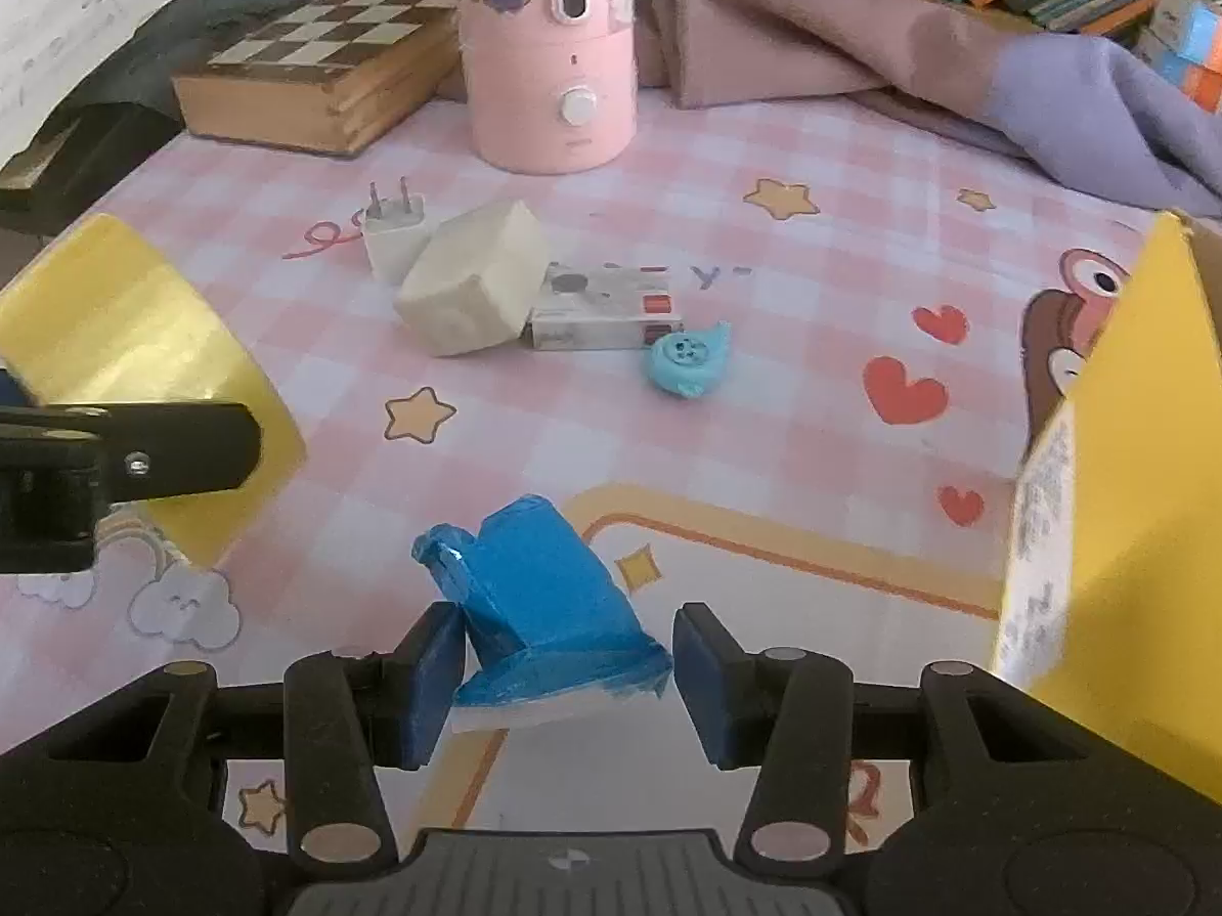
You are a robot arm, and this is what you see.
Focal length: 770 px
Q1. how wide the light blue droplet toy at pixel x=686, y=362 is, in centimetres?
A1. Approx. 3.0 centimetres.

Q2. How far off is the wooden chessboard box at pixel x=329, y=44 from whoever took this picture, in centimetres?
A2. Approx. 39.0 centimetres.

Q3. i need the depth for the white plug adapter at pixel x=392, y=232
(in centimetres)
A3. Approx. 30.3 centimetres.

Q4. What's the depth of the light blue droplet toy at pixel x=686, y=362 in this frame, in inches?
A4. Approx. 10.4 inches.

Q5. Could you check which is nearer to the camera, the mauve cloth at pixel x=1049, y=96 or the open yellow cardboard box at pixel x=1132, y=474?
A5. The open yellow cardboard box.

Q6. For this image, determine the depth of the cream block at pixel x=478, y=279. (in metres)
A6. Approx. 0.260 metres.

